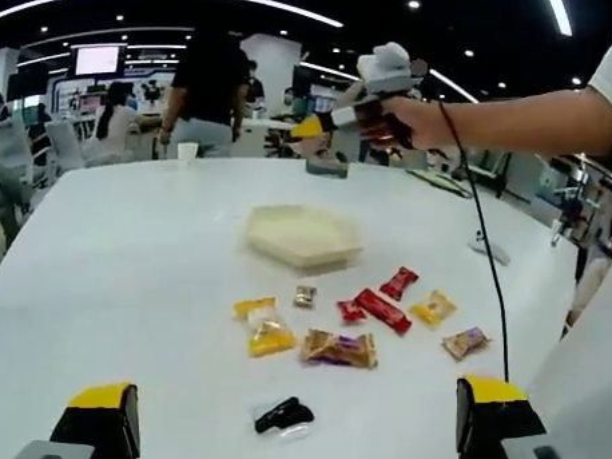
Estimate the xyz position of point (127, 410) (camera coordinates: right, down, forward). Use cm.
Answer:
(-6.1, 6.0, 6.8)

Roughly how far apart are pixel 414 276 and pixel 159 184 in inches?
26.46

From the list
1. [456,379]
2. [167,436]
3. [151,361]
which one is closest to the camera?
[167,436]

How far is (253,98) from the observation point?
3857 mm

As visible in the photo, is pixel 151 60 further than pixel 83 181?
Yes

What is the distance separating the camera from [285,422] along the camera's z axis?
198 millimetres

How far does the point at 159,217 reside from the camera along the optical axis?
51.8 cm

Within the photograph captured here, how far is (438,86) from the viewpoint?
5.106 meters

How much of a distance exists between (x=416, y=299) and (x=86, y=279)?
0.498 m

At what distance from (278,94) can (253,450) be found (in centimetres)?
619.8

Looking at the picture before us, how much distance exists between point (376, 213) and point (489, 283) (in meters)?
0.355

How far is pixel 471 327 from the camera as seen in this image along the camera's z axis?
1.193 feet

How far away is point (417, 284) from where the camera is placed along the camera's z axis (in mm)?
454

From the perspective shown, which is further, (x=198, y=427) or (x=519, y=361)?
(x=519, y=361)

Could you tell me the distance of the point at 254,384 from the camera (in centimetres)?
23.4

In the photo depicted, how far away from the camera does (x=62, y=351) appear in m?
0.196

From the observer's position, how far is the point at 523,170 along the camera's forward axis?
4.686 metres

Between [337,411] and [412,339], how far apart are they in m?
0.153

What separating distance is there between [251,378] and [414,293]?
0.977ft

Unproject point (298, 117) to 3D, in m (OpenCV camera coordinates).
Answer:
(-0.095, -1.655, 3.948)

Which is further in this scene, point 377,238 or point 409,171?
point 409,171

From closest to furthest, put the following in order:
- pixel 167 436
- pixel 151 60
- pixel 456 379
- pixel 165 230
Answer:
pixel 167 436 → pixel 456 379 → pixel 165 230 → pixel 151 60

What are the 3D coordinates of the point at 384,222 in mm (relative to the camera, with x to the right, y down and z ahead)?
(198, -19, 701)
